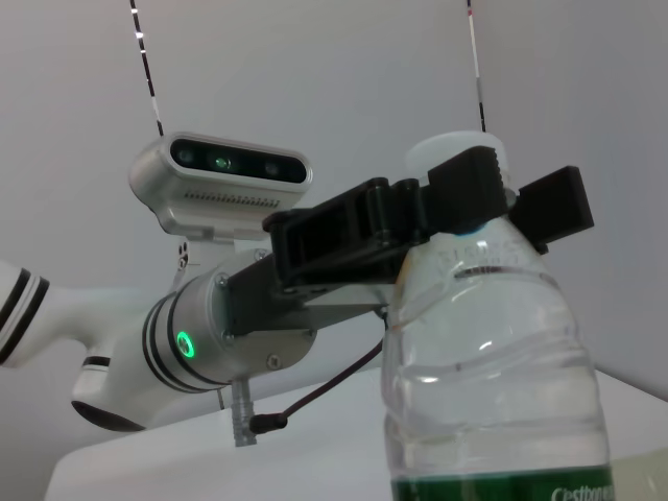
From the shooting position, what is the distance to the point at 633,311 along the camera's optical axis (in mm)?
645

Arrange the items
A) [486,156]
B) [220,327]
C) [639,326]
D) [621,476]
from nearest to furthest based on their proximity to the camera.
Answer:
[486,156] < [220,327] < [621,476] < [639,326]

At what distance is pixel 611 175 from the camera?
629 millimetres

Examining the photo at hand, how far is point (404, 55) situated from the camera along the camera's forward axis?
0.782 metres

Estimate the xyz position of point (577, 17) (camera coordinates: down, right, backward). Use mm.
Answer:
(-230, 232, -625)

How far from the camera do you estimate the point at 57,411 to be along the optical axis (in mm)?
743

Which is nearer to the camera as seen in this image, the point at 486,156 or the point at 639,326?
the point at 486,156

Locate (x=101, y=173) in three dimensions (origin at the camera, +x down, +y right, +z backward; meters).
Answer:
(-0.088, -0.270, -0.718)

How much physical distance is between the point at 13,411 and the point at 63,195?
255 millimetres

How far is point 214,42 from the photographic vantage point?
2.389 ft

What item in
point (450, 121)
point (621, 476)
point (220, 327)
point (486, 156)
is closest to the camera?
point (486, 156)

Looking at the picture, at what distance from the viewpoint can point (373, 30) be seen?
76.8 cm

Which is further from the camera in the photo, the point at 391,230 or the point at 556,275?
the point at 556,275

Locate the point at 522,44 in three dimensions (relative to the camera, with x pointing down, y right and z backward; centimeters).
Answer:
(-23.3, 20.3, -71.4)

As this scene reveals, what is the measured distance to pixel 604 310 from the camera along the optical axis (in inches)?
26.93

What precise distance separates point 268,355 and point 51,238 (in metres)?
0.504

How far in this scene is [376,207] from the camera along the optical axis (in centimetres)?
20.3

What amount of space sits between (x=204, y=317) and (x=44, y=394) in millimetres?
537

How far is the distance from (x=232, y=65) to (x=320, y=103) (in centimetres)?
11.2

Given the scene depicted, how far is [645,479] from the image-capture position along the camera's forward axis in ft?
1.371

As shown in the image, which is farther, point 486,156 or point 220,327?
point 220,327

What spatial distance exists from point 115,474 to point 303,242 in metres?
0.534

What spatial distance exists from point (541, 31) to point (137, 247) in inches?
20.06
